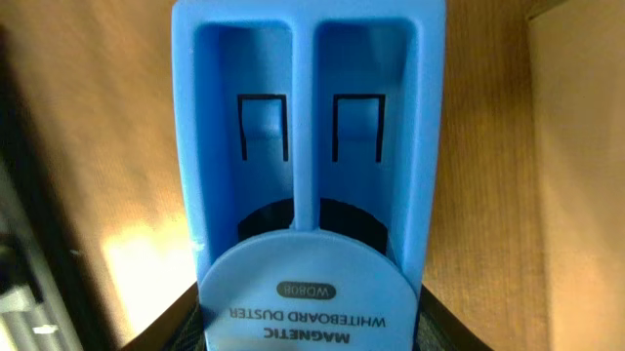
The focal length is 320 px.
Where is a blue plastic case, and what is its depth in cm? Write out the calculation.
Location: (309, 76)
Endpoints: (182, 175), (435, 175)
Apparent size = 435 − 182 = 253 px
Physical size ≈ 5.2 cm
Distance = focal length × physical size ÷ apparent size = 320 × 5.2 ÷ 253 = 6.6 cm
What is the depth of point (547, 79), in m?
0.123
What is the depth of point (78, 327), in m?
0.203
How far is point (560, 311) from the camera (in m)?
0.141
